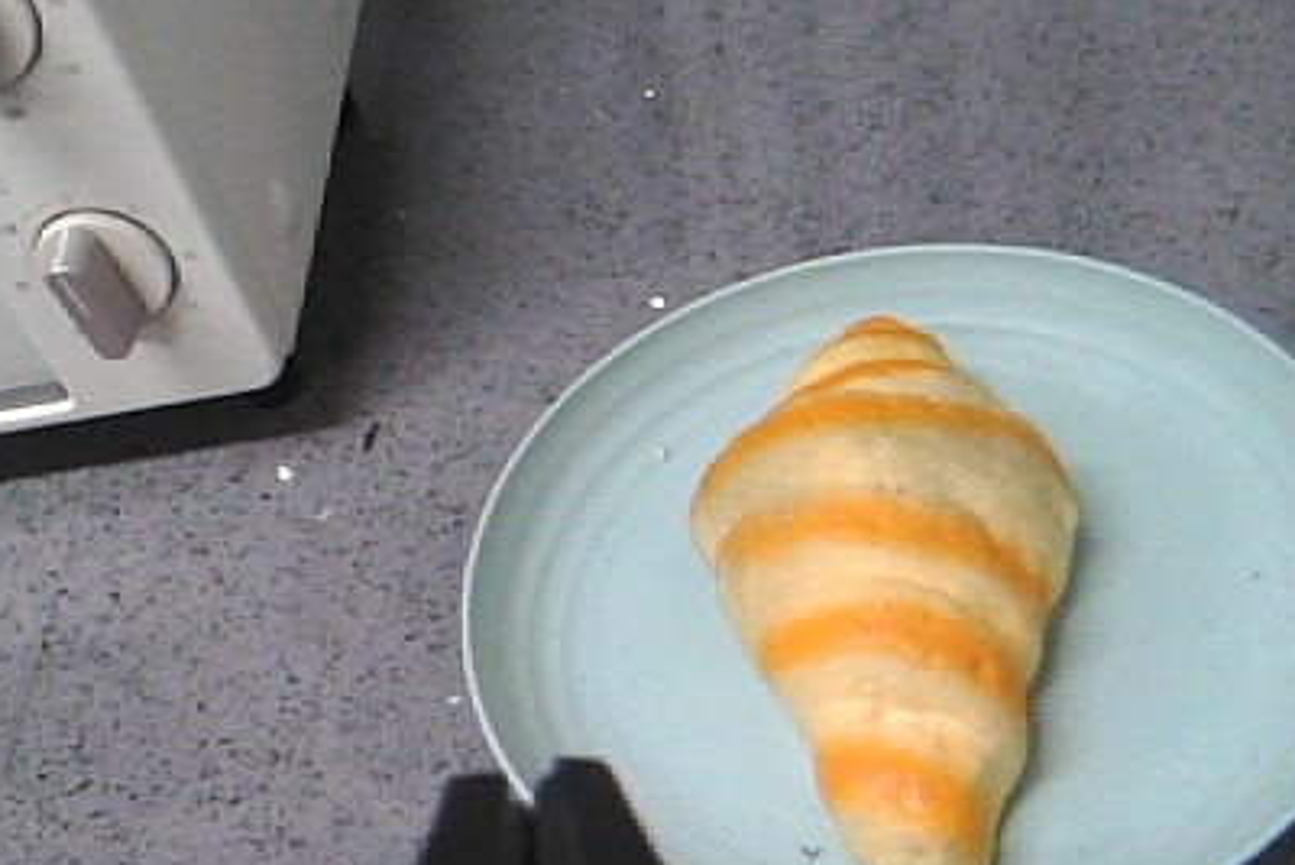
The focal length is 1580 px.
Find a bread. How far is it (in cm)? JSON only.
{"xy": [882, 529], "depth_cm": 32.8}
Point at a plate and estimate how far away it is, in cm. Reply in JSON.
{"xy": [1222, 649], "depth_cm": 33.7}
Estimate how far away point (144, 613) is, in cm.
43.4
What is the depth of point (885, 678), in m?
0.314
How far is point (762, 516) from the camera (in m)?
0.344
